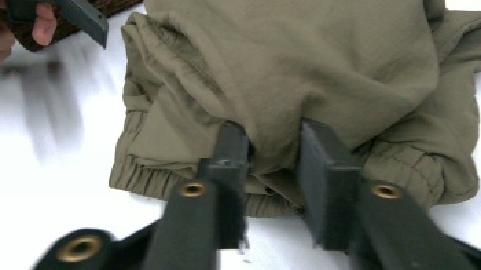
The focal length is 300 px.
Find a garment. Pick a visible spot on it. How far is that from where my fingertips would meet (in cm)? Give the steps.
Where the fingertips would meet: at (266, 143), depth ≈ 11.2 cm
Garment: at (338, 47), depth ≈ 13.7 cm
Forward = object depth - fingertip depth = 13.7 - 11.2 = 2.5 cm
Right of the fingertips ≈ 3.5 cm
Down from the fingertips ≈ -4.2 cm
Straight-line distance = √(forward² + right² + down²) = √(2.5² + 3.5² + (-4.2)²) = 6.0 cm
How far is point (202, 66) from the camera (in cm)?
13.7
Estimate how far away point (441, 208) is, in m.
0.151
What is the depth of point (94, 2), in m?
0.289
